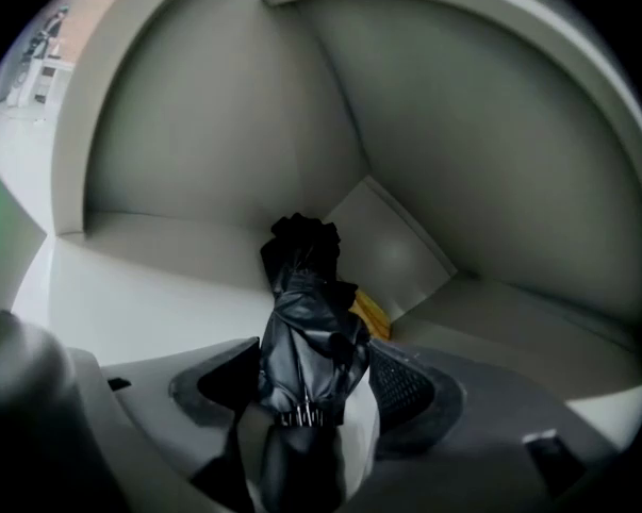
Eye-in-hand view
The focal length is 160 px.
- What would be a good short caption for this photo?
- Gripper holding a folded black umbrella
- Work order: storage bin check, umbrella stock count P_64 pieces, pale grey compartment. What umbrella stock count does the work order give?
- P_64 pieces
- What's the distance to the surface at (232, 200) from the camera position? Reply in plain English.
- The range from the camera to the surface at (232, 200) is 0.164m.
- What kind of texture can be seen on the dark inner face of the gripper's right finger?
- It has a grid of small dots or bumps.
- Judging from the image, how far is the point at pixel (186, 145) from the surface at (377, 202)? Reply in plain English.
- The distance separating the point at pixel (186, 145) and the surface at (377, 202) is roughly 0.333m.
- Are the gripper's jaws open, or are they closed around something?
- The jaws are closed around a black folded item.
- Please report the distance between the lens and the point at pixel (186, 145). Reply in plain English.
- The camera sees the point at pixel (186, 145) at a depth of 0.089m.
